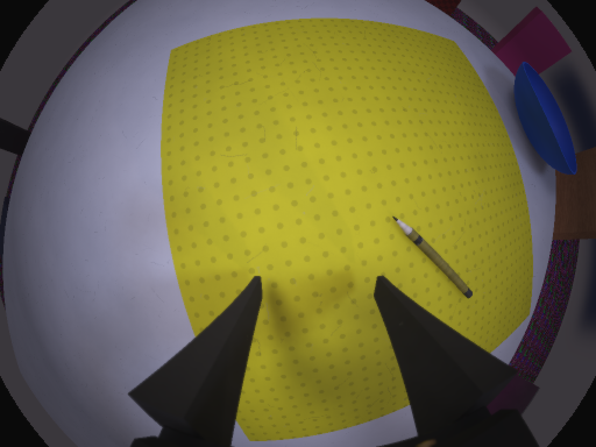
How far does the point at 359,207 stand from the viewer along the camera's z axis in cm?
13.5

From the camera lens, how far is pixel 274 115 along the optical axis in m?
0.14

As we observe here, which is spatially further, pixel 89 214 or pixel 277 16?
pixel 277 16

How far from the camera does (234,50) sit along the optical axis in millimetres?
140

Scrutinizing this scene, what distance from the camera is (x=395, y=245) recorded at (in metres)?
0.13

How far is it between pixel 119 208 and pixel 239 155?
11.4 centimetres

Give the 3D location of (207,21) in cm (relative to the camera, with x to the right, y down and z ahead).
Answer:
(-10.5, -23.5, 14.4)

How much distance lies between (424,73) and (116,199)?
1.028 ft

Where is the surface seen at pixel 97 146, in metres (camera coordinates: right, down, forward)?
(-0.204, -0.079, 0.130)

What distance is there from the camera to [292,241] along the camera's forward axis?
5.18 inches

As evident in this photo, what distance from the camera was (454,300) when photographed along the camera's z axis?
0.13 metres

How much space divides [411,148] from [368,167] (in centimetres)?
4.4

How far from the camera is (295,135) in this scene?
136 millimetres

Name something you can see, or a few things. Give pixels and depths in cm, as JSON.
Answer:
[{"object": "pen", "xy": [434, 257], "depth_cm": 12.8}]

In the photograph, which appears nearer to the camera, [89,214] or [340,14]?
[89,214]

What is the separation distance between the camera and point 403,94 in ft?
0.47

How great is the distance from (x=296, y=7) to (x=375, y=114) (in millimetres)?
178
